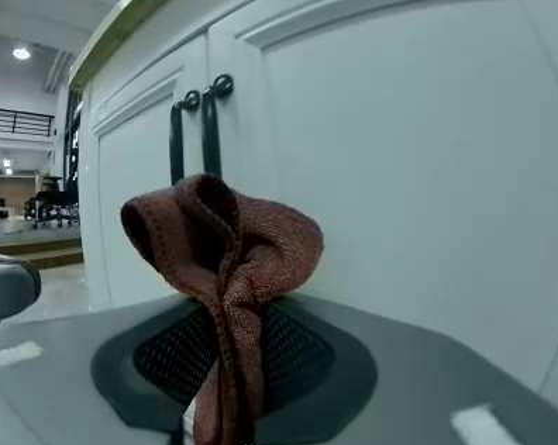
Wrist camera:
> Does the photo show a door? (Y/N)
Y
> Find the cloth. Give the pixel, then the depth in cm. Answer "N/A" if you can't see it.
[224, 254], 9 centimetres
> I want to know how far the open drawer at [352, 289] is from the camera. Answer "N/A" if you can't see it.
N/A
